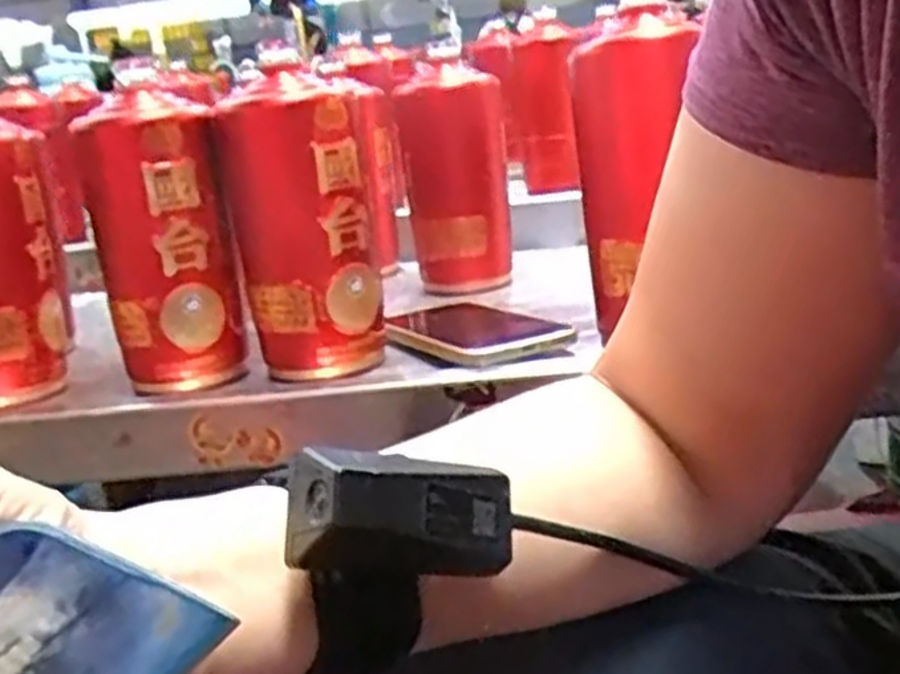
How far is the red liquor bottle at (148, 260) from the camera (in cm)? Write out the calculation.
Edges: (129, 88), (185, 391)
True span ≈ 18.8 cm
Span in pixels = sqrt((185 - 129)^2 + (391 - 88)^2) = 308 px
Focal length ≈ 950 px
Depth = focal length * true span / span in pixels = 950 * 18.8 / 308 = 58.0 cm
